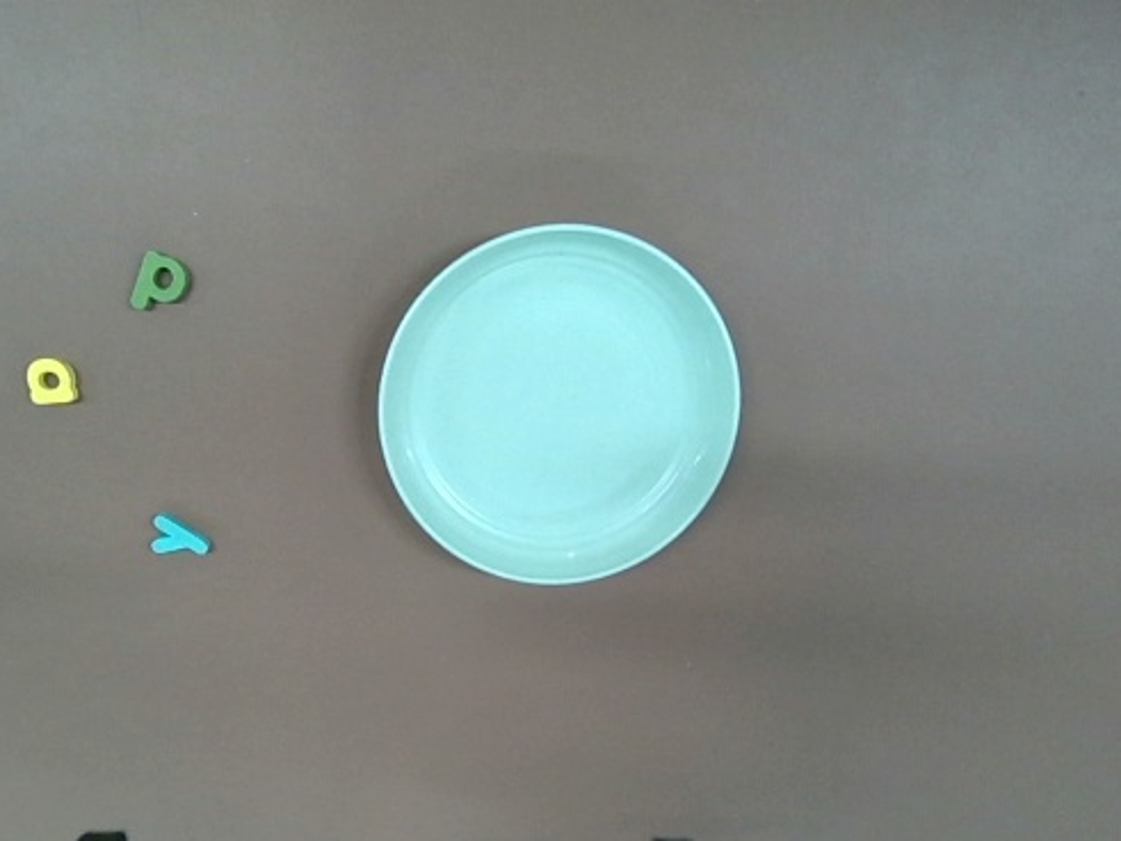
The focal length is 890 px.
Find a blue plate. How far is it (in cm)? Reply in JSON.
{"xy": [558, 389], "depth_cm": 50.0}
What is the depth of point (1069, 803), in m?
0.60
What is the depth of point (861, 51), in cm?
45.4
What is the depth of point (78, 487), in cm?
51.8
